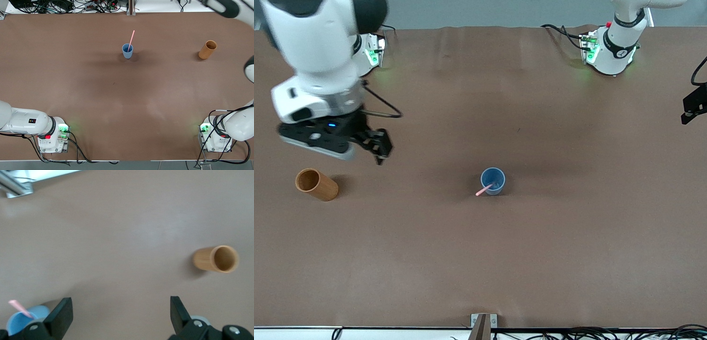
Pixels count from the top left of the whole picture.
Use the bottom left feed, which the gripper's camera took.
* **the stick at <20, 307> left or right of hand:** Left.
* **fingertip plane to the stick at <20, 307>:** 11 inches.
